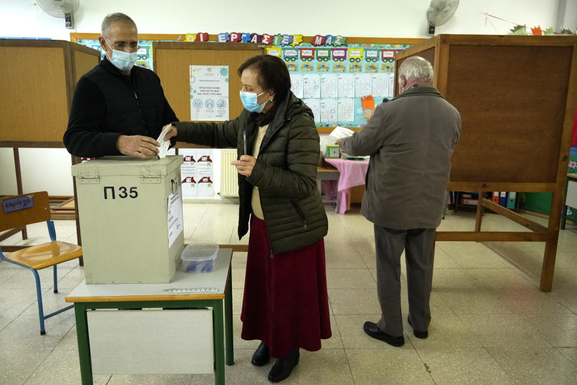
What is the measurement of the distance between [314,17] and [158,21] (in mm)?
2006

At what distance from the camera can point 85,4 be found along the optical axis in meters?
4.98

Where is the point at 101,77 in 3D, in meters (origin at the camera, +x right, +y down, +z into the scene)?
(-0.76, -0.47, 1.61)

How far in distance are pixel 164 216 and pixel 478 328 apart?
203 cm

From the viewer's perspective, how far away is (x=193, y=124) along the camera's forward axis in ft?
6.12

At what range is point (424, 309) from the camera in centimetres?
225

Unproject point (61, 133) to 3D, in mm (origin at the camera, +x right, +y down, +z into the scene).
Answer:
(-1849, -477, 3215)

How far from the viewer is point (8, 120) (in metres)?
3.18

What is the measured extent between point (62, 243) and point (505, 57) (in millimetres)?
3166

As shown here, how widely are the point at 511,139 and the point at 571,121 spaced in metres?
0.40

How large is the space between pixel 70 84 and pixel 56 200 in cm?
269

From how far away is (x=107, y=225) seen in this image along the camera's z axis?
52.6 inches

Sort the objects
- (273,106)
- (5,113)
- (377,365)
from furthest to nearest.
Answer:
(5,113) > (377,365) > (273,106)

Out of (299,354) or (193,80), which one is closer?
(299,354)

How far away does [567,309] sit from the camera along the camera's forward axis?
8.61ft

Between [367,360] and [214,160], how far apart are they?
3962 millimetres

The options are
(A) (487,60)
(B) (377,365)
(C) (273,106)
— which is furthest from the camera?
(A) (487,60)

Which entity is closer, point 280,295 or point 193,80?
point 280,295

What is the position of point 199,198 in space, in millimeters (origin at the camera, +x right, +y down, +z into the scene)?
(-1256, 89, 5590)

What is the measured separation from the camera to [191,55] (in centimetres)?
324

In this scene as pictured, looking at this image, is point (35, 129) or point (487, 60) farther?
point (35, 129)

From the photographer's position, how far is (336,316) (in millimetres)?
2533

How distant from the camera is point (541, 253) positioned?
12.2 feet
